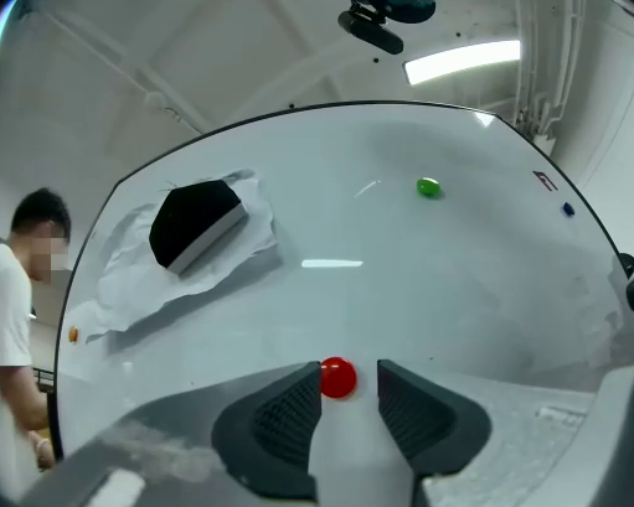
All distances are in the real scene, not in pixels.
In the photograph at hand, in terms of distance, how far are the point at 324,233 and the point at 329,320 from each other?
0.088 metres

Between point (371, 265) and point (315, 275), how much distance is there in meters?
0.052

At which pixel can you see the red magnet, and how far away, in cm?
(338, 377), 12.0 cm

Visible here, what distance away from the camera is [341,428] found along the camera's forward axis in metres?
0.106

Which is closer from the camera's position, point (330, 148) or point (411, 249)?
point (411, 249)

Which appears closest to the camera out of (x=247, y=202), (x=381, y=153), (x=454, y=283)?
(x=454, y=283)

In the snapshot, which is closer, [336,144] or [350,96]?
[336,144]

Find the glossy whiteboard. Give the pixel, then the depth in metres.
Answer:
(441, 279), 0.148 metres

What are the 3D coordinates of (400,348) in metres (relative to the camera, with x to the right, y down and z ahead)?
(0.064, 0.076, 0.127)

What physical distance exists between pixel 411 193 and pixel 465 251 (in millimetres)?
94

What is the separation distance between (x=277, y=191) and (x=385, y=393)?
0.777 feet

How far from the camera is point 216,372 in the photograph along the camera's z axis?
0.140 m

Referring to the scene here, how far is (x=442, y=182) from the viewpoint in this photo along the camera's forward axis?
0.685ft

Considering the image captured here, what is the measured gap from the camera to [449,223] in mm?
176

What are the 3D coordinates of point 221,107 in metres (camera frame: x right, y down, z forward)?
(-1.172, -1.720, 1.838)

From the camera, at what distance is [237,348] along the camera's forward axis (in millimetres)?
148

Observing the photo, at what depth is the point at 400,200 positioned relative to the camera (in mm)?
202

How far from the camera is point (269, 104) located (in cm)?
188.6

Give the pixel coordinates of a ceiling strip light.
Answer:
(462, 61)

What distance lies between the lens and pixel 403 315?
5.51 inches
